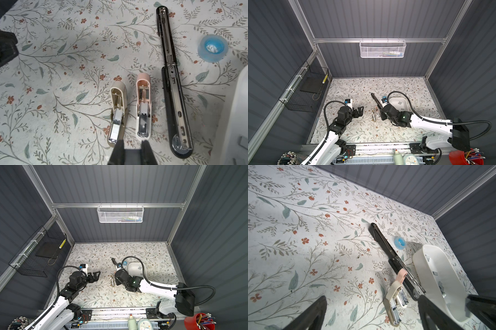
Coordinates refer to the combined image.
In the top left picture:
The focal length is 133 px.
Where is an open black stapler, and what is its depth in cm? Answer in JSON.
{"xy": [174, 87], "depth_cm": 23.2}
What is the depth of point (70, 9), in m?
0.393
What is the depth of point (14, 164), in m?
0.251
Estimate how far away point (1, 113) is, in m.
0.297
